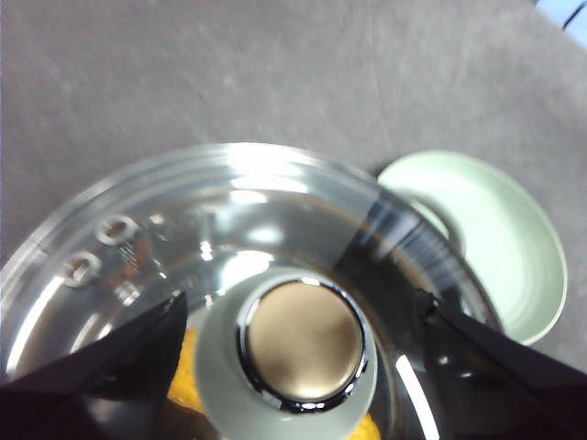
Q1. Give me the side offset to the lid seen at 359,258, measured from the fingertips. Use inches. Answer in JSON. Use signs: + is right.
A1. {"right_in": 1.4}

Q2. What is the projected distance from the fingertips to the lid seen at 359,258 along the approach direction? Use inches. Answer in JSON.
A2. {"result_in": 4.6}

